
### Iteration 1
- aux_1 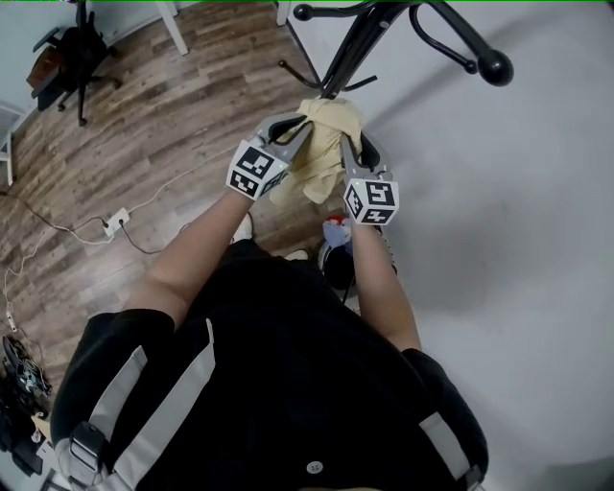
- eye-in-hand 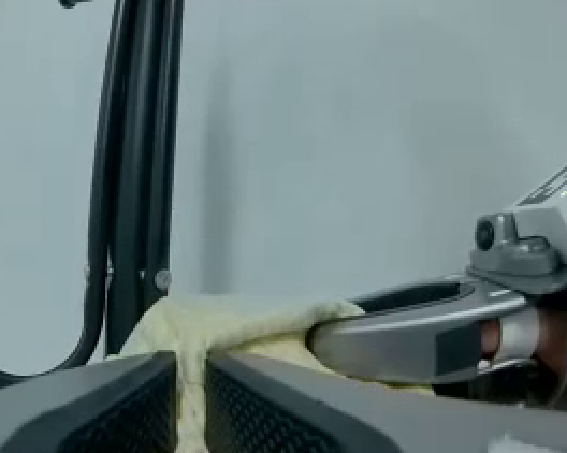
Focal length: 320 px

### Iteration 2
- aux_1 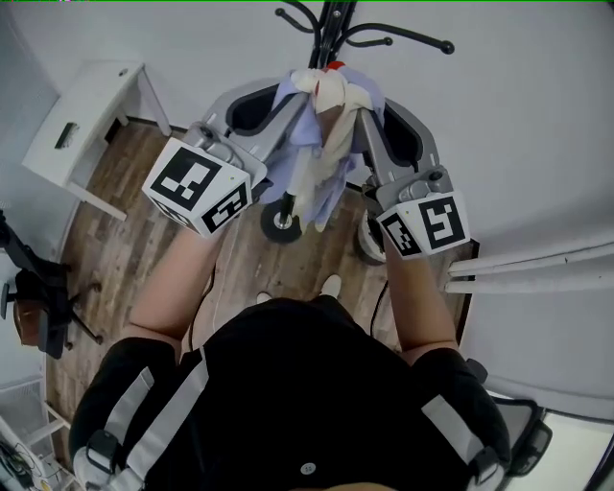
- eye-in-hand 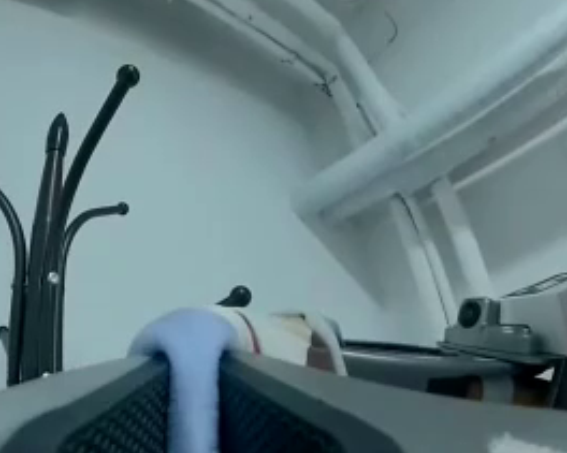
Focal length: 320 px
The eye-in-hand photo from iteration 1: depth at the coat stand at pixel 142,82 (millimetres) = 184
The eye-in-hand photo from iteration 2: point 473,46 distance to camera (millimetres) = 1372
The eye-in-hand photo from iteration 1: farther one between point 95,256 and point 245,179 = point 245,179
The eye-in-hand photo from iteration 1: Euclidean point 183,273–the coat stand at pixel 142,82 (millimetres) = 461
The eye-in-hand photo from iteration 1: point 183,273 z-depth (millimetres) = 594
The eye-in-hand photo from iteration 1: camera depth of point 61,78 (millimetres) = 603
